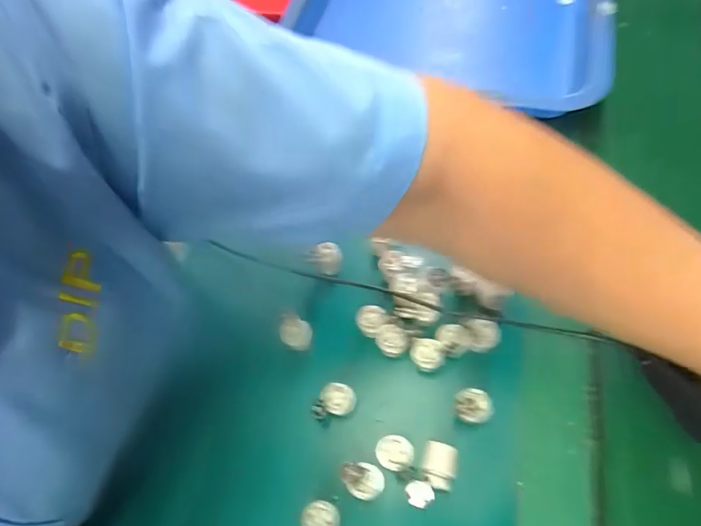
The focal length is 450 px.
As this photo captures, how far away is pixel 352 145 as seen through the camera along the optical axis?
19.6cm

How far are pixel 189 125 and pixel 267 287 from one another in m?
0.224

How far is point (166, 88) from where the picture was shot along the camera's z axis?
16.6 centimetres

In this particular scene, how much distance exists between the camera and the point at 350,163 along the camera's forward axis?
0.198 m

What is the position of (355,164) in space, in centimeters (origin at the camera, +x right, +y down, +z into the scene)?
(0.2, -4.4, 19.9)

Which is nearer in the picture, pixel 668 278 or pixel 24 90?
pixel 24 90

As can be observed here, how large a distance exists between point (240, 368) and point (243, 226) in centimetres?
21.8

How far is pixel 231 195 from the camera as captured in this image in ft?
0.650

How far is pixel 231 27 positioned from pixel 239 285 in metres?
0.237

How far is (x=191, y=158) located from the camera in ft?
0.595

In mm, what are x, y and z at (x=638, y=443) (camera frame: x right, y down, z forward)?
(206, 129, 320)

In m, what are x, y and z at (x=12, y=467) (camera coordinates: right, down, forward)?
(-0.148, 0.090, 0.196)

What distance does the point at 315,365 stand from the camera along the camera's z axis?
40.8 cm

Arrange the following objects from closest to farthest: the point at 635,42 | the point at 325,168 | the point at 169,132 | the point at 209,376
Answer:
1. the point at 169,132
2. the point at 325,168
3. the point at 209,376
4. the point at 635,42

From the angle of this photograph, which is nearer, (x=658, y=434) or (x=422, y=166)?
(x=422, y=166)

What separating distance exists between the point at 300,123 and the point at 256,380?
285 mm

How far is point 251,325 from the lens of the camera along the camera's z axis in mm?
397

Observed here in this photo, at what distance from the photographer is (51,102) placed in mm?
144

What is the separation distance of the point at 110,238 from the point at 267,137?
88mm

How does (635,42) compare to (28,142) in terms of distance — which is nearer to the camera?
(28,142)

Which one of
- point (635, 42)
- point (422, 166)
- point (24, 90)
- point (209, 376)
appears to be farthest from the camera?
point (635, 42)

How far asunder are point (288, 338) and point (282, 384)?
0.084m

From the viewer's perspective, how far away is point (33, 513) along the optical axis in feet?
0.688
